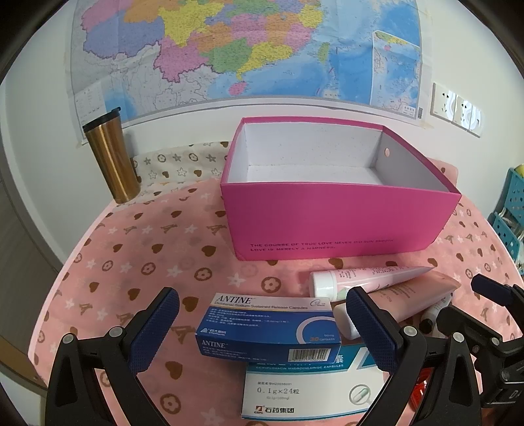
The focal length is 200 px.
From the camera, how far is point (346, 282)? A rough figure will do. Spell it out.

One hundred seventy-four millimetres.

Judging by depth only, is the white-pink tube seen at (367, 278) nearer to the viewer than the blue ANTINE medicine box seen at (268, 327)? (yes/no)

No.

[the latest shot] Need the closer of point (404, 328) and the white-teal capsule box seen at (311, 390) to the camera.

Point (404, 328).

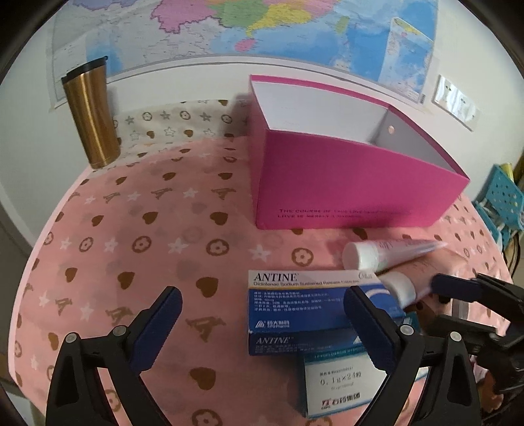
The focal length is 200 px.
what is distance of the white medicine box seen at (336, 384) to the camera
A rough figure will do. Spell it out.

One hundred millimetres.

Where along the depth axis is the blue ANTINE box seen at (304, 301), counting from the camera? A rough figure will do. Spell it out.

One hundred twenty millimetres.

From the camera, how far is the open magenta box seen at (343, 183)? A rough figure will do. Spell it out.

One hundred fifty-nine millimetres.

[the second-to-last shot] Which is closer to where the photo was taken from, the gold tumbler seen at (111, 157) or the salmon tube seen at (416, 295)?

The salmon tube.

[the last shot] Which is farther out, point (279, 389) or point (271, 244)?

Point (271, 244).

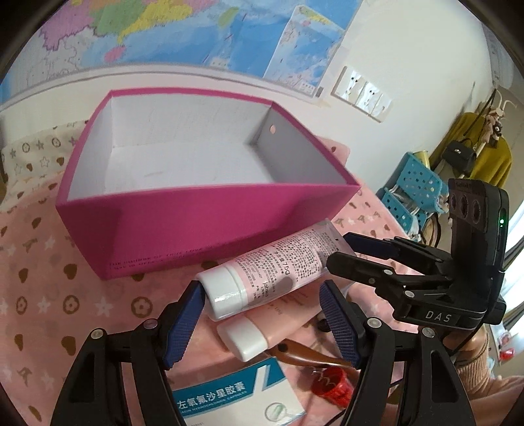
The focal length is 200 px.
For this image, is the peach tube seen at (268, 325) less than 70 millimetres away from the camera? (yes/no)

No.

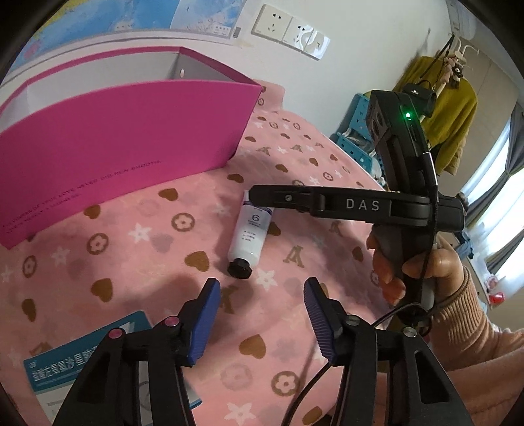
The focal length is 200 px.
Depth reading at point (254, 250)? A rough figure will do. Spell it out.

One hundred fifty-one millimetres.

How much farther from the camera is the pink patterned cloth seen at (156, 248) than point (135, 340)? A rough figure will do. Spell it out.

Seventy-eight millimetres.

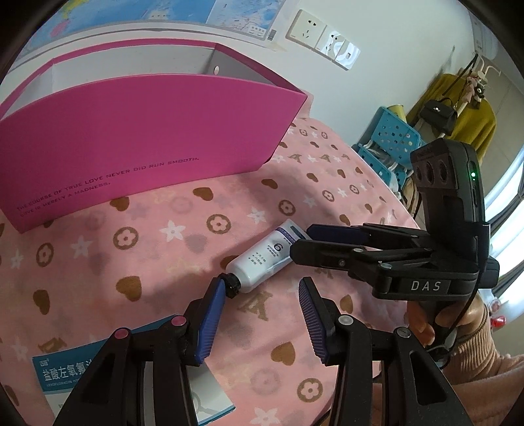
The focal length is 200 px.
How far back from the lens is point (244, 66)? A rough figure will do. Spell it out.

Two hundred six millimetres.

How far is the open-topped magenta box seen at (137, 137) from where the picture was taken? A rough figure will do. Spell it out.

One hundred ten millimetres.

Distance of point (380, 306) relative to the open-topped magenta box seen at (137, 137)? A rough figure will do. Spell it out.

Two hundred sixty-nine millimetres.

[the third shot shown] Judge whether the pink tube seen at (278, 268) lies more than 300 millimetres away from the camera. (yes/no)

No.

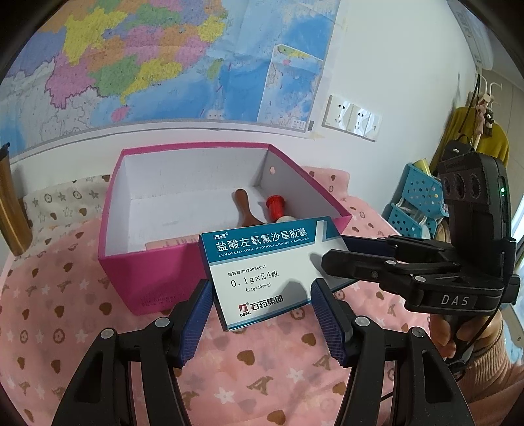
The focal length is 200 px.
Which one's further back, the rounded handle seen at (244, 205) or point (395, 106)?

Point (395, 106).

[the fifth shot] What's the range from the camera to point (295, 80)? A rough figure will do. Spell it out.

Three hundred ninety-eight millimetres.

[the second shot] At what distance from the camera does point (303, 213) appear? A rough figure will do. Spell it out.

One hundred eighty-eight millimetres.

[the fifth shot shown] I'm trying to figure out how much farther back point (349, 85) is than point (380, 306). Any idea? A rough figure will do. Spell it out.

Two hundred eighty-eight millimetres.

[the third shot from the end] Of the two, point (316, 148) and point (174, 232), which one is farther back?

Point (316, 148).

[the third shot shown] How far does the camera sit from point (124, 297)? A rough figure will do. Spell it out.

One hundred forty-seven millimetres.

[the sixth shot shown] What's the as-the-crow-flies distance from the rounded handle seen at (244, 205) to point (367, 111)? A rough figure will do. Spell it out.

Four hundred fifty-six millimetres.

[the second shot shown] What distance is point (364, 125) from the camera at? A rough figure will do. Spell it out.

Three hundred forty millimetres.

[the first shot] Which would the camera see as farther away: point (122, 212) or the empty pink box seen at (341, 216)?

Point (122, 212).

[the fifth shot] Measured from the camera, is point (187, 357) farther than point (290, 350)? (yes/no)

No.

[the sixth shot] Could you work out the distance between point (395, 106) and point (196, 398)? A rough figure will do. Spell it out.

Eight hundred forty-eight millimetres.

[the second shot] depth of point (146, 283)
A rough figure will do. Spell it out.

One hundred forty-nine millimetres.

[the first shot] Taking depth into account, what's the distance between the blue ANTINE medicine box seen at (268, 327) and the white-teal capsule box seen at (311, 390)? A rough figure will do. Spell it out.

Sixty-four millimetres.

